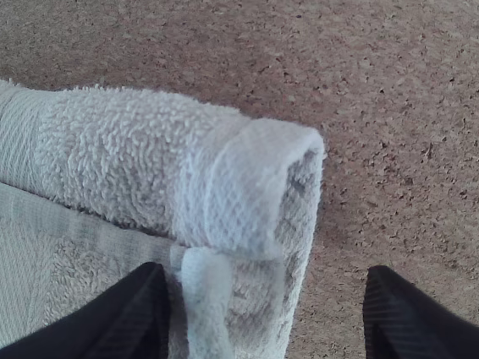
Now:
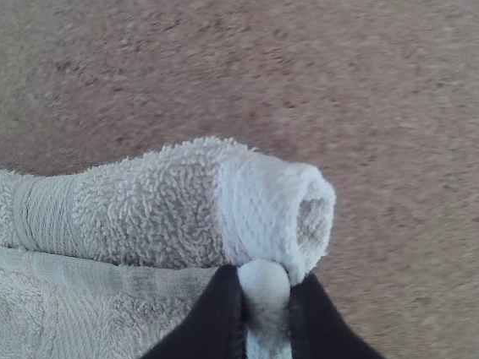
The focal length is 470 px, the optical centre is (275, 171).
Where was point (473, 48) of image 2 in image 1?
out of view
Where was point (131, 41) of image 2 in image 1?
out of view
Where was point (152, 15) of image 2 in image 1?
out of view
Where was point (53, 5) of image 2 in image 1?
out of view
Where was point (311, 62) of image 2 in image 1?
out of view
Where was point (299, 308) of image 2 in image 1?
on the gripper
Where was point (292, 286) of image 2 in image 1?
on the gripper
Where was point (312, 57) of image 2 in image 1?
out of view
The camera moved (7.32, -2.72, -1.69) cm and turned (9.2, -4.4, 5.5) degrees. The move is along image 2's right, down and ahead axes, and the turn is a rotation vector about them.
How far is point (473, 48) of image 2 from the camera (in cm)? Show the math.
Match in image 1: out of view, so can't triangulate
Estimated depth ≈ 9.9 cm
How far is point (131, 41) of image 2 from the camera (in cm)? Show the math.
Match in image 1: out of view, so can't triangulate
Estimated depth ≈ 12.1 cm
